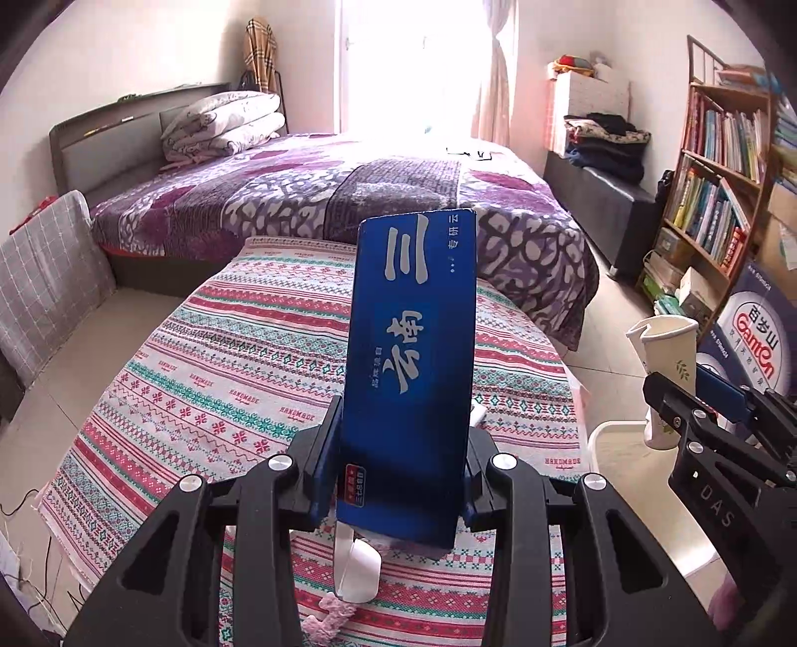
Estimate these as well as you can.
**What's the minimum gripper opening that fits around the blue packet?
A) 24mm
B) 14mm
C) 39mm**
C

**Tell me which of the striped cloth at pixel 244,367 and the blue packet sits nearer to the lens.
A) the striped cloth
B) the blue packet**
B

